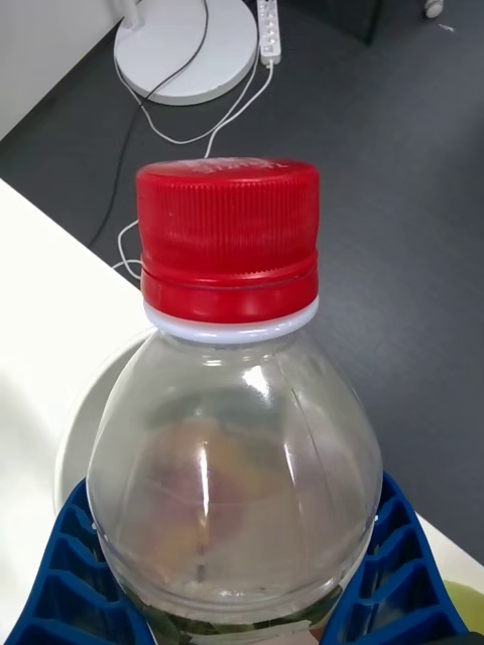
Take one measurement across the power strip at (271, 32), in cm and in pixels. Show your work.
True size ~ 8.1 cm
Edge pixels: (259, 33), (279, 32)
Size in pixels = sqrt((279 - 259)**2 + (33 - 32)**2) = 20 px
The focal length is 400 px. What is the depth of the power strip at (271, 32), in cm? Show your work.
Distance from the camera = focal length * true size / size in pixels = 400 * 8.1 / 20 = 162.0 cm
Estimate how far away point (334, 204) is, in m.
1.388
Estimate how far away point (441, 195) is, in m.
1.367
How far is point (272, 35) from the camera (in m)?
1.577
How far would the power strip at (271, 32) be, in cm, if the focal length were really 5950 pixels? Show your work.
Distance from the camera = focal length * true size / size in pixels = 5950 * 8.1 / 20 = 2409.8 cm
